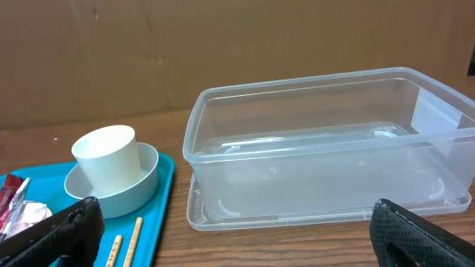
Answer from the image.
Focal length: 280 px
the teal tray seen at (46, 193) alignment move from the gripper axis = left by 11 inches / down by 9 inches
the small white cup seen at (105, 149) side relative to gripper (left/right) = left
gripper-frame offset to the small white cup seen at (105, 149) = left by 6 inches / down by 4 inches / forward by 9 inches
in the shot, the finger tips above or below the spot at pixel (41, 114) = below
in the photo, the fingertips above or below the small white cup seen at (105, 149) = below
